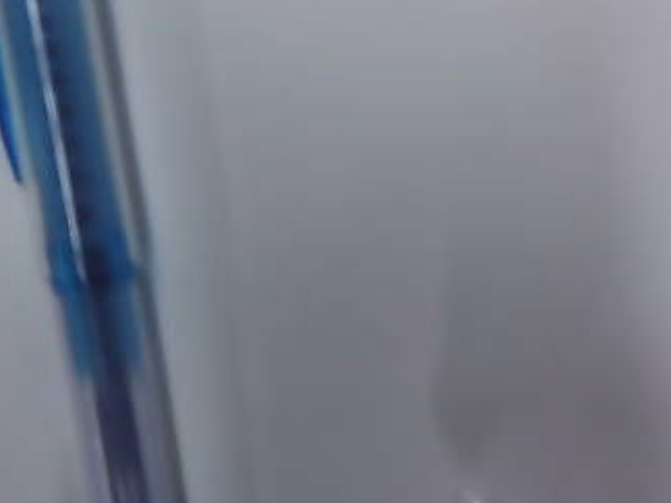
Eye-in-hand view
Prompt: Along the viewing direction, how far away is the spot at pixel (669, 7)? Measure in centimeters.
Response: Depth: 11.9 cm.

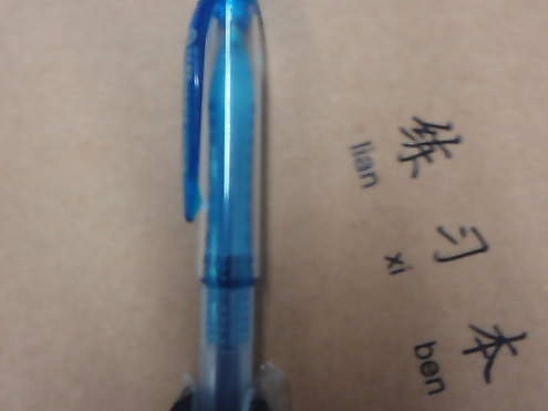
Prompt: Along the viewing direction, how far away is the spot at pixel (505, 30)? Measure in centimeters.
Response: Depth: 11.2 cm.

